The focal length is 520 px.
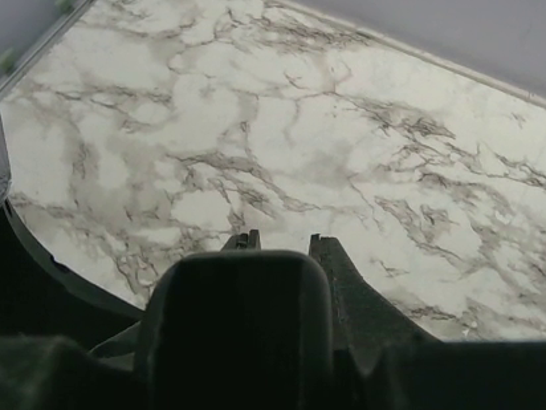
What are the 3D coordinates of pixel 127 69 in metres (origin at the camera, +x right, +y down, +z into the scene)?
(-0.155, -0.146, 0.564)

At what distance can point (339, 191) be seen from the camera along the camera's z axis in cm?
47.5

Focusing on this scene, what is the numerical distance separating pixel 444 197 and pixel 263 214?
0.542ft

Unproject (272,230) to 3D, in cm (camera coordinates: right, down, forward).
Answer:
(0.0, 2.2, 46.8)

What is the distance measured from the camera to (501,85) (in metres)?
0.505

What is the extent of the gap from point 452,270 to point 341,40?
0.888ft

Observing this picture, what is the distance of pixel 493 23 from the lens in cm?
46.2

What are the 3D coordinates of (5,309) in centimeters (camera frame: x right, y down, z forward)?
(-8.9, 3.5, 18.1)

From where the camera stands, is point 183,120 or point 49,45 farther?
point 49,45

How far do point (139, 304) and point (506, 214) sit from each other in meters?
0.329

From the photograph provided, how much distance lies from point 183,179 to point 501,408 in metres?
0.478

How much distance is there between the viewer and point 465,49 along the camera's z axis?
20.04 inches

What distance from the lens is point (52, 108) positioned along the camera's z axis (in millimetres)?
553

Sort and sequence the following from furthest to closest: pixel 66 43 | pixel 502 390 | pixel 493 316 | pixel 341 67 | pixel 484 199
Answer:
pixel 66 43, pixel 341 67, pixel 484 199, pixel 493 316, pixel 502 390

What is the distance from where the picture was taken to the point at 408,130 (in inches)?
19.42

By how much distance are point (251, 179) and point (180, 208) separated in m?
0.070

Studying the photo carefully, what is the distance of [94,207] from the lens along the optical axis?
1.636ft

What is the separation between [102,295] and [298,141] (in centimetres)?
32.5

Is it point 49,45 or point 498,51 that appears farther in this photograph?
point 49,45

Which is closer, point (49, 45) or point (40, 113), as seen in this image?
point (40, 113)

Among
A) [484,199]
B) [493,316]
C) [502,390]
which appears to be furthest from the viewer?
[484,199]

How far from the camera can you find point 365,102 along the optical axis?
512 mm

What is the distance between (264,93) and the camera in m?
0.530
